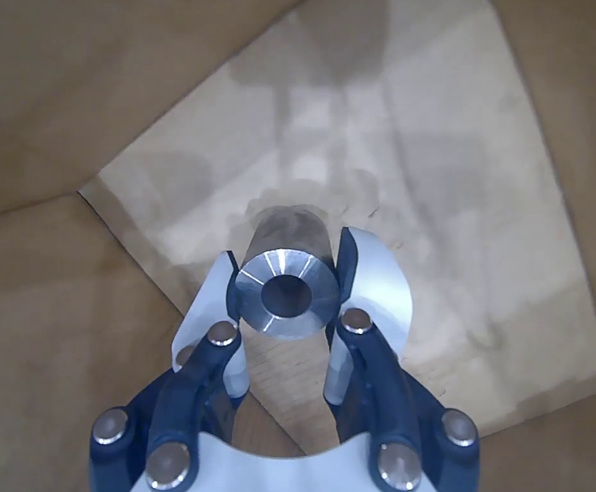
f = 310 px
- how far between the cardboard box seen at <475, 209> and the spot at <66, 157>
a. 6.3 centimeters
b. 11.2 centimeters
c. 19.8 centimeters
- c
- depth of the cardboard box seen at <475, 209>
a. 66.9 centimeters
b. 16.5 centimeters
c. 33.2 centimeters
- b
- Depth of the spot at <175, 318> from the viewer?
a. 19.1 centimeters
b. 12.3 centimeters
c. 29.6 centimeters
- a
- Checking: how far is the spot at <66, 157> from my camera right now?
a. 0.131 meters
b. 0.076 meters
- a
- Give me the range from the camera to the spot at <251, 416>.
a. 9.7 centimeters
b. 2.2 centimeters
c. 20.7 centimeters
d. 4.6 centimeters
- c
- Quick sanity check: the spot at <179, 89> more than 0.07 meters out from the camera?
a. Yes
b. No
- a
